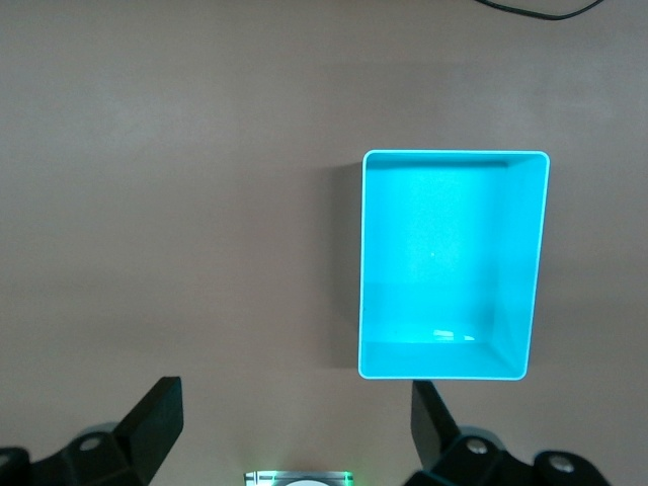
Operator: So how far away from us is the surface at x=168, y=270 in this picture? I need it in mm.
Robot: 618 mm.
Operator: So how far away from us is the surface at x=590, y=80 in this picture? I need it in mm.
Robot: 557 mm.
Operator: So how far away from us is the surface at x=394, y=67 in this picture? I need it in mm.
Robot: 559 mm.
